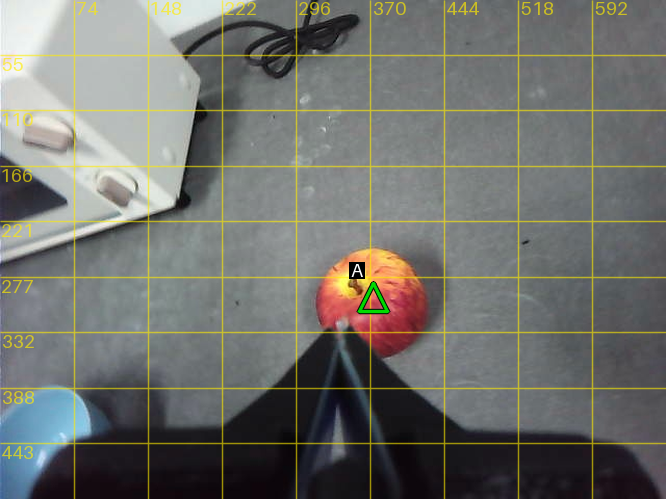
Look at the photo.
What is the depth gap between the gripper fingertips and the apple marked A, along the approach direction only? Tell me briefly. Approximately 152 mm.
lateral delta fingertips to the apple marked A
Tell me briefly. Best guess: 21 mm right.
